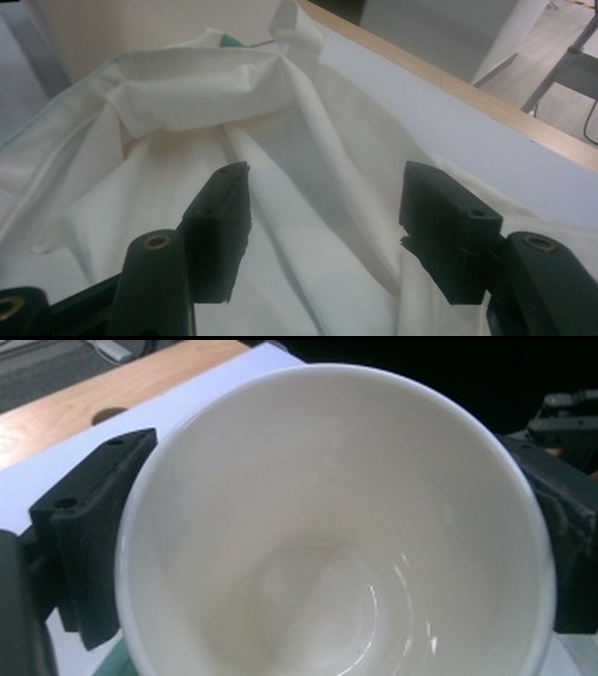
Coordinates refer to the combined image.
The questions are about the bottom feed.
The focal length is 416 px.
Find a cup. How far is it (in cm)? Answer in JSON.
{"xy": [331, 552], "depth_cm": 12.1}
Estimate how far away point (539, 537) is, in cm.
7.7
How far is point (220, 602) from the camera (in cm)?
10.5
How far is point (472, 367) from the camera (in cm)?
104.7
